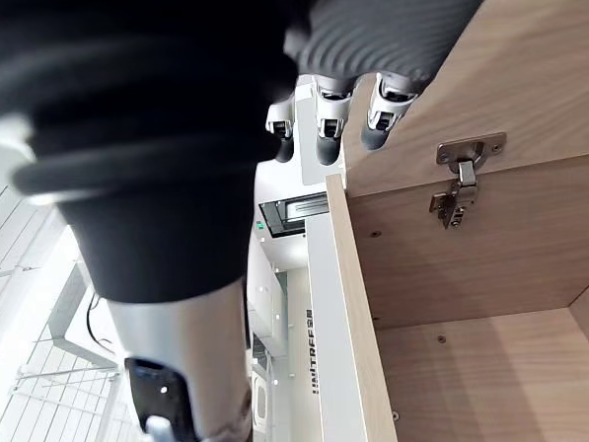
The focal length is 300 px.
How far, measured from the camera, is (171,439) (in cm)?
6.3

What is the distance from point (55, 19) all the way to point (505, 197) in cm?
33.9

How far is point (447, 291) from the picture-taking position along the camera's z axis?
1.370ft

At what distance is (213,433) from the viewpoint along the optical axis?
6.3 centimetres

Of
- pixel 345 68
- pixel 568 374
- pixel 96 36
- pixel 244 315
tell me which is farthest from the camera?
pixel 568 374

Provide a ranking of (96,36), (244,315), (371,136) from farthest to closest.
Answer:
1. (371,136)
2. (244,315)
3. (96,36)

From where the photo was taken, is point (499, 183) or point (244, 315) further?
point (499, 183)

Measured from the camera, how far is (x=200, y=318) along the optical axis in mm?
58

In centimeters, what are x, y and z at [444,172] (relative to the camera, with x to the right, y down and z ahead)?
(12.9, -4.2, 26.5)

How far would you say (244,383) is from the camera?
67mm

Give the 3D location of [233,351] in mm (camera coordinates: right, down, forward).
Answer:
(-13, 29, 63)

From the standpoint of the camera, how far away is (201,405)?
0.061 m

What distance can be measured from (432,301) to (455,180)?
232 mm

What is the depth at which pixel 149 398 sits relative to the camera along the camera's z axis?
6.2 centimetres

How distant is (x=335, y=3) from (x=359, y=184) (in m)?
0.217

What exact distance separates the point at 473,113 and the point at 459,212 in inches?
3.87

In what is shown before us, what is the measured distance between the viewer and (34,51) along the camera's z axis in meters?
0.042

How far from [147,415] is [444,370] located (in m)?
0.480

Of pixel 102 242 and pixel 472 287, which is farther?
pixel 472 287

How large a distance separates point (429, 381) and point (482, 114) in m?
0.372

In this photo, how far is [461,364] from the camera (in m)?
0.436

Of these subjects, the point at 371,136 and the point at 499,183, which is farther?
the point at 499,183

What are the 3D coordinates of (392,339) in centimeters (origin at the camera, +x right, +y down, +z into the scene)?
(15.6, 19.1, 47.5)
